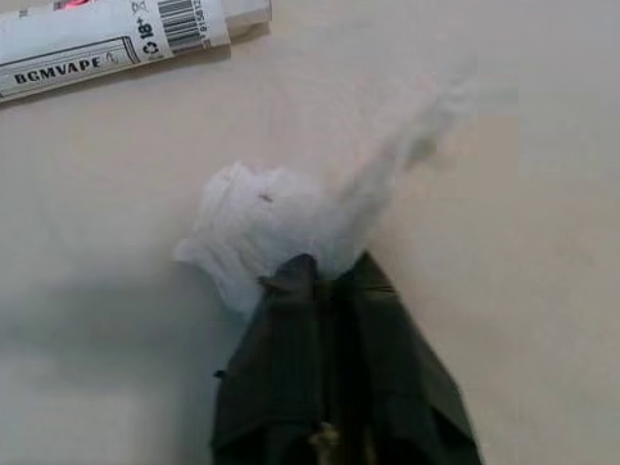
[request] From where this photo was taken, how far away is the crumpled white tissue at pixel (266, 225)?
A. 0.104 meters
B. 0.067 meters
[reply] A
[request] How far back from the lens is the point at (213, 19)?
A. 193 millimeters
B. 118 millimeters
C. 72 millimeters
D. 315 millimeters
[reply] B
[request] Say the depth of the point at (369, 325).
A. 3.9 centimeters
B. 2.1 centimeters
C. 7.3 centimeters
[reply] C
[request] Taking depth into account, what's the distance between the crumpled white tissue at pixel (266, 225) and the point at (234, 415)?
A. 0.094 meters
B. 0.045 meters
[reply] B
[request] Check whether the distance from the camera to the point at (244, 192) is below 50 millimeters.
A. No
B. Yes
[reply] A
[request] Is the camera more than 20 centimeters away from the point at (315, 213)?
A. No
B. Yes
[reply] A
